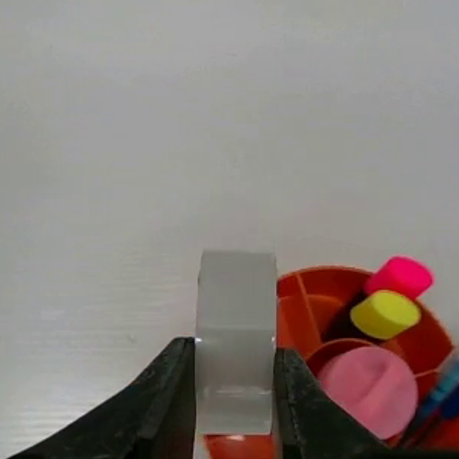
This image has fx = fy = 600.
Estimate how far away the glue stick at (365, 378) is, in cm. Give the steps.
Actual size ≈ 4.2 cm
Endpoints: (337, 355), (412, 417)
Apparent size = √((412 - 337)² + (417 - 355)²) = 97 px
Depth = focal length × actual size / apparent size = 600 × 4.2 / 97 = 26.0 cm
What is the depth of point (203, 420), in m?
0.156
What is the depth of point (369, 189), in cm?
44.6
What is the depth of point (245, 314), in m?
0.146
